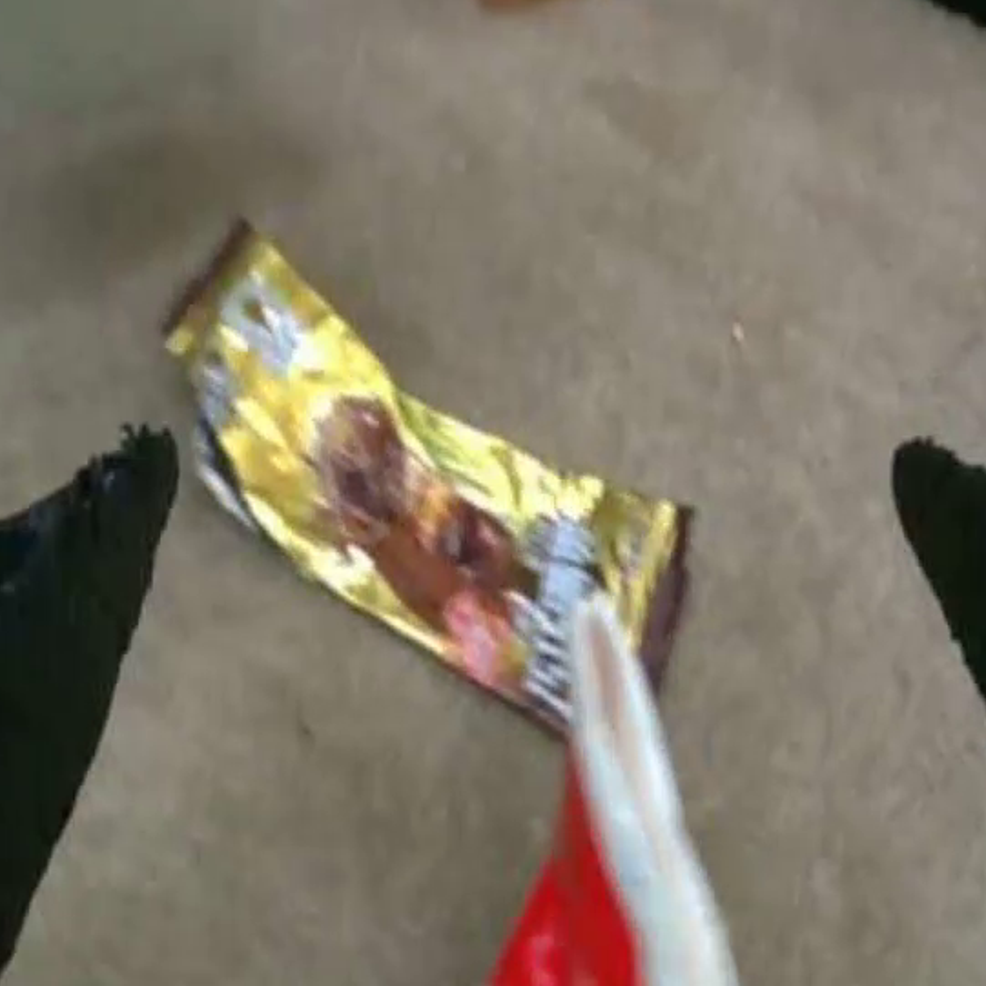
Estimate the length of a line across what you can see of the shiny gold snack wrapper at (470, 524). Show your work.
Physical size: about 20.0 cm
Opposite edges: (170, 331), (667, 652)
Size in pixels = sqrt((667 - 170)^2 + (652 - 331)^2) = 592 px
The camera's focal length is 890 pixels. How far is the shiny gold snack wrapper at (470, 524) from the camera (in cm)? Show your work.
Depth = focal length * physical size / size in pixels = 890 * 20.0 / 592 = 30.1 cm
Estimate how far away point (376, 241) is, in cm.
44.2
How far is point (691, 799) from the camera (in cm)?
29.1
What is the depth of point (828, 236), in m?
0.513
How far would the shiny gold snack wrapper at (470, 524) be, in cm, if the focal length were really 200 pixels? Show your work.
Depth = focal length * physical size / size in pixels = 200 * 20.0 / 592 = 6.8 cm
